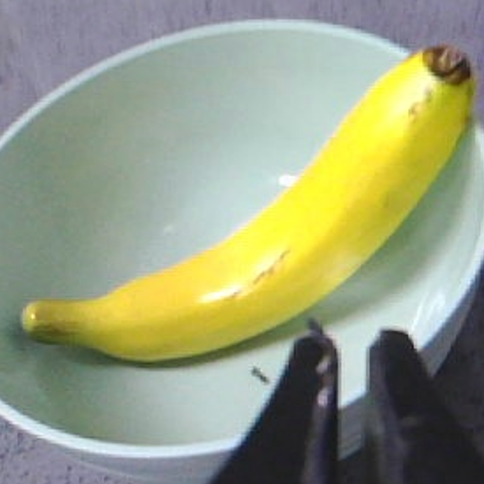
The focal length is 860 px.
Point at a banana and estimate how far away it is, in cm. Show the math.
Position in the image: (319, 231)
Edges: (100, 349), (472, 107)
Span in pixels = √((472 - 100)² + (349 - 107)²) = 444 px
Real span ≈ 16.7 cm
Distance from the camera = focal length · real span / span in pixels = 860 · 16.7 / 444 = 32.3 cm
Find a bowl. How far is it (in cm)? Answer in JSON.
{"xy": [150, 154], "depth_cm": 38.0}
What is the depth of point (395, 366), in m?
0.10
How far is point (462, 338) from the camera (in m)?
0.35
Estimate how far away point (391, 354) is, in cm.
10.4
